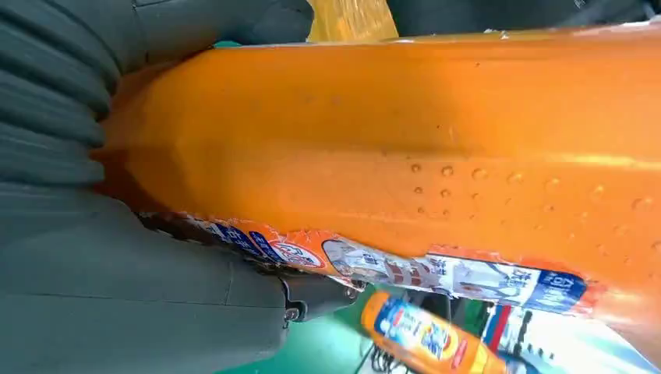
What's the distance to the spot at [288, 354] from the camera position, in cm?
Approximately 55.6 centimetres.
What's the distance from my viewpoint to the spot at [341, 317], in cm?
About 68.7 centimetres from the camera.
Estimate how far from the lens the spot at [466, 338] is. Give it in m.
Somewhere near 0.671 metres.
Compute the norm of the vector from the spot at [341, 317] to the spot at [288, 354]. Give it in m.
Close to 0.161 metres.
